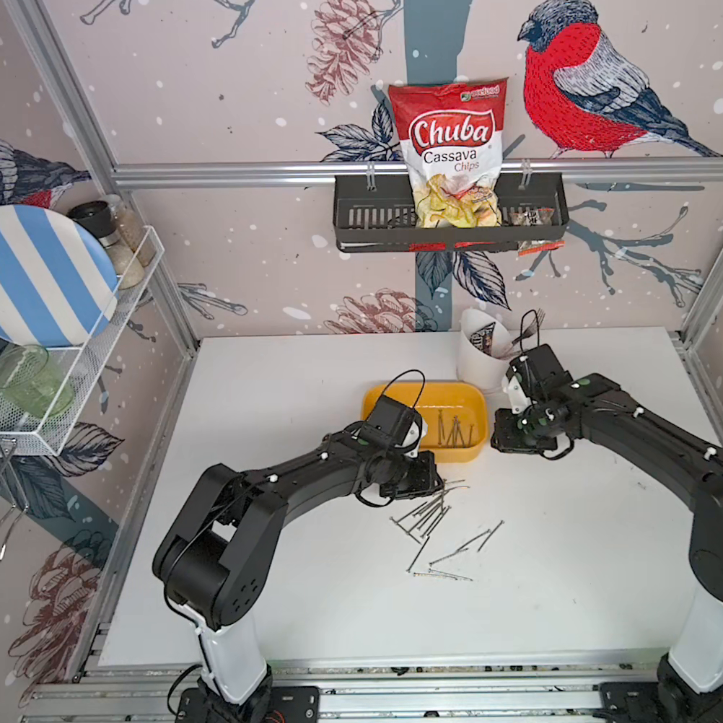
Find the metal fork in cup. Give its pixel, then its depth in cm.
(533, 325), 107.7 cm
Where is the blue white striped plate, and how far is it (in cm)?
(33, 275), 74.0 cm
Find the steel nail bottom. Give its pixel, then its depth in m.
(438, 573), 0.889 m
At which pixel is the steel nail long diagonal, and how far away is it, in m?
(459, 548), 0.912 m
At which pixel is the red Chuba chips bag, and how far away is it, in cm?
(451, 132), 81.4 cm
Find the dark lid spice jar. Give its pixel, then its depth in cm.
(107, 218), 80.1 cm
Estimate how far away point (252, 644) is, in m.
0.611
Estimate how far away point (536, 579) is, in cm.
88.4
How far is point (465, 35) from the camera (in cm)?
81.8
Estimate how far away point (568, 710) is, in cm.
76.3
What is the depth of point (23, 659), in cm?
75.9
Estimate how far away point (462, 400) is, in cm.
108.7
